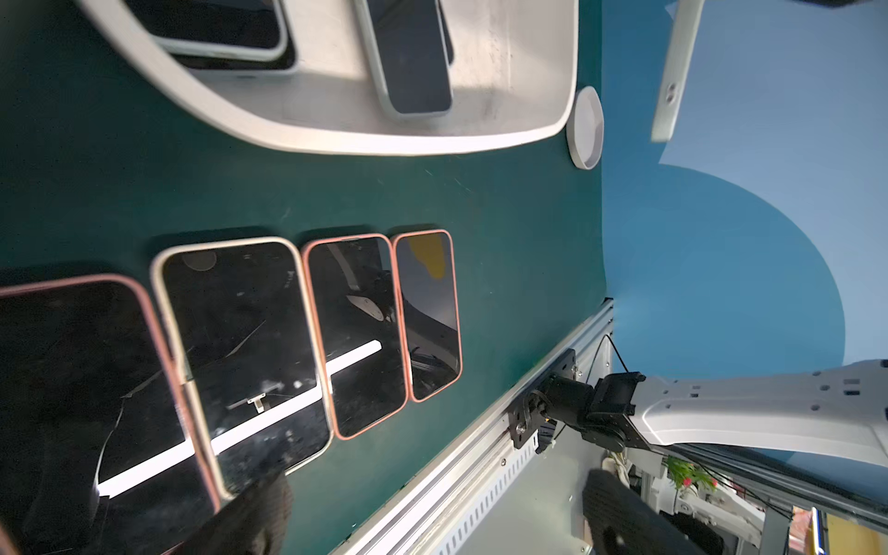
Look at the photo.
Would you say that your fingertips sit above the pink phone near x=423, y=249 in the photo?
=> No.
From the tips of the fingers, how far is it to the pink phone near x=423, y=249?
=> Around 0.213 m.
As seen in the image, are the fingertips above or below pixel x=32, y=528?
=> Above.
